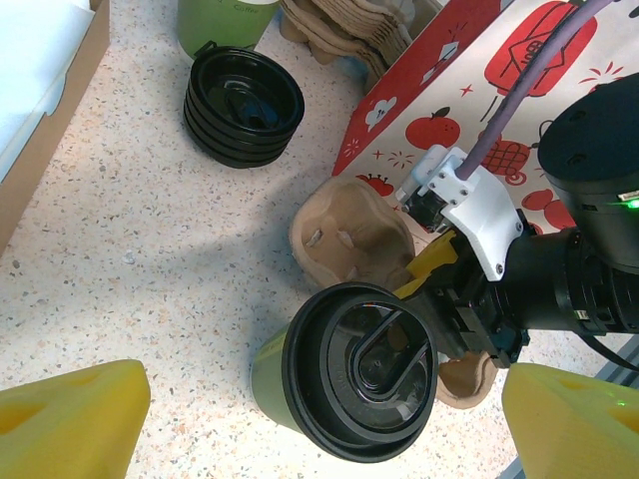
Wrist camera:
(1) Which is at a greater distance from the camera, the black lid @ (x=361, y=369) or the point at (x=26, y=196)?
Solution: I think the point at (x=26, y=196).
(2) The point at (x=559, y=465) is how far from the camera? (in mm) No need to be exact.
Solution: About 73 millimetres from the camera.
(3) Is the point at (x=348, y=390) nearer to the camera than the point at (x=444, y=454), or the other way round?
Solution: The point at (x=348, y=390) is closest.
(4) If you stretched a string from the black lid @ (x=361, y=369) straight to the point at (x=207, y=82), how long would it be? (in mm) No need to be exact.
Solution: I'd say 236 millimetres.
